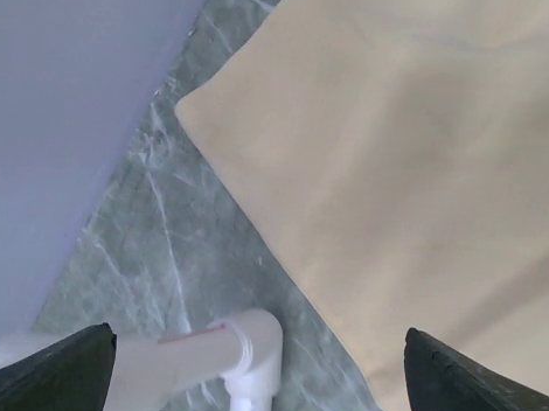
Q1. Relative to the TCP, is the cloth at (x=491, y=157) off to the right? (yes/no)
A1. yes

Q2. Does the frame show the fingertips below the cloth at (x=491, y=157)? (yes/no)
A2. Yes.

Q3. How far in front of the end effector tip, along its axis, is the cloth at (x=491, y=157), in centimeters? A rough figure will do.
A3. Close to 12 cm.

